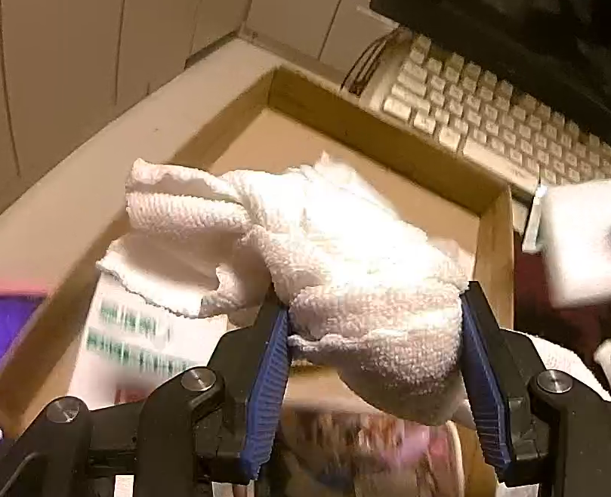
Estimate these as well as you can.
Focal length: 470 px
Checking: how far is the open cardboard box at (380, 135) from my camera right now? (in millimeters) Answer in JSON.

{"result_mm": 343}

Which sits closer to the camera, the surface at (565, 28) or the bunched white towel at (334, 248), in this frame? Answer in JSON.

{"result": "bunched white towel at (334, 248)"}

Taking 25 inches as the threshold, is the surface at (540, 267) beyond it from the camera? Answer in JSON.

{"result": false}

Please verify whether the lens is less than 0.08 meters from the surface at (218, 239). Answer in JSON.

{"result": false}

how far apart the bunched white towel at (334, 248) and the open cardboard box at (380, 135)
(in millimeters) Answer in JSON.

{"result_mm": 251}

